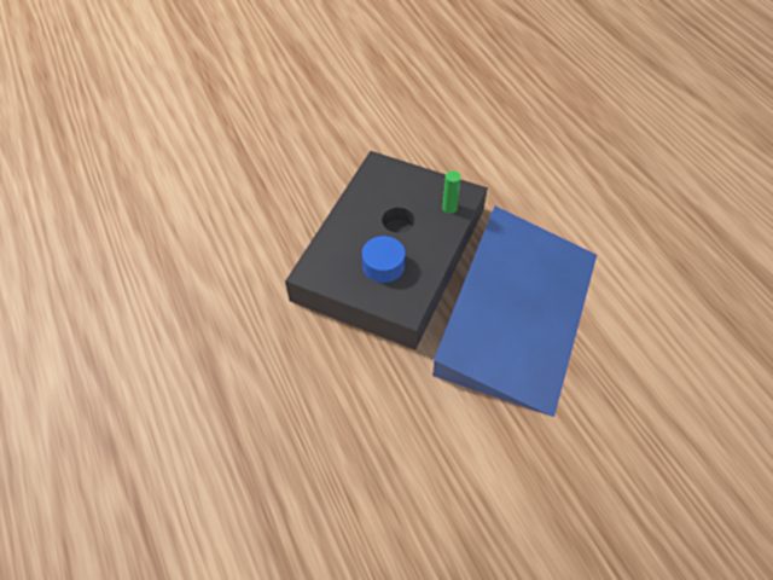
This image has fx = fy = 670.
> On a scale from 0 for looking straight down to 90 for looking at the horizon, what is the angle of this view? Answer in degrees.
34 degrees
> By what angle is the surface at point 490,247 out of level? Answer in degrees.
15 degrees
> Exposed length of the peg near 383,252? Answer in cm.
1 centimetre
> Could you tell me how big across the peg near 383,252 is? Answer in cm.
2 centimetres
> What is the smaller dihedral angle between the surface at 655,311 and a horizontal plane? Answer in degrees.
0 degrees
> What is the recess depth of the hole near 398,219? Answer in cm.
1 centimetre
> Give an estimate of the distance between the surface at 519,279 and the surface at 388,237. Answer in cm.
7 centimetres
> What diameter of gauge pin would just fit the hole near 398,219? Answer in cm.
2 centimetres
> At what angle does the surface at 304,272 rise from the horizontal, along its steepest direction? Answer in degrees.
0 degrees
